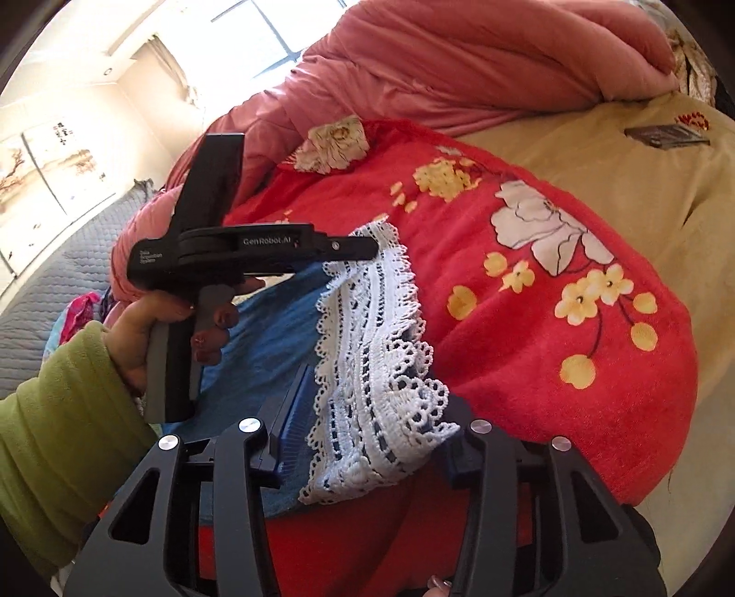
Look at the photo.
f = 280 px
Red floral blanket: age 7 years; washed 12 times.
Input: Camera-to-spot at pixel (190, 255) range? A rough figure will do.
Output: The camera is 14 cm from the spot at pixel (190, 255).
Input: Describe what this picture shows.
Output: A person in a green sleeve holds a black gripper device at a blue cloth with white lace trim, which lies on a red floral blanket, while the jaws of another gripper reach in from the bottom.
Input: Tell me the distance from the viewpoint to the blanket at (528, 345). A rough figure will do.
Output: The depth is 11 cm.
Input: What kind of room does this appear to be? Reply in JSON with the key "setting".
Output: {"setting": "bedroom"}
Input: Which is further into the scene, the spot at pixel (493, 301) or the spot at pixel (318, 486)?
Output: The spot at pixel (493, 301) is farther.
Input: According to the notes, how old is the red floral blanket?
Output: 7 years
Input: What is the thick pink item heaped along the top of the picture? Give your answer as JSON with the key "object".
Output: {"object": "blanket or quilt"}
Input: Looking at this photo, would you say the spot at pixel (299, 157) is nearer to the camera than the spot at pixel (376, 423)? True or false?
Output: False.
